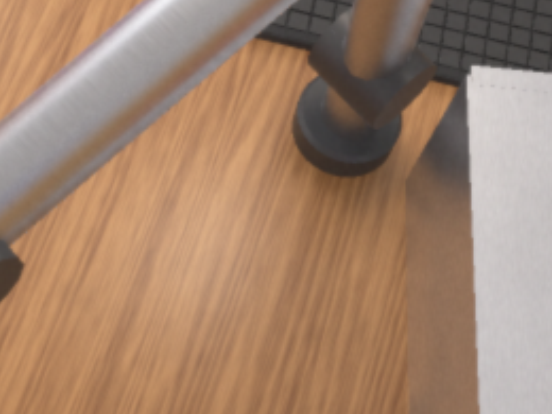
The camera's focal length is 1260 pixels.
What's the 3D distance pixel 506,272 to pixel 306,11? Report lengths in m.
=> 0.349
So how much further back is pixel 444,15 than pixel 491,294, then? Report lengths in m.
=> 0.280
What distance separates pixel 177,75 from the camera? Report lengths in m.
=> 0.617
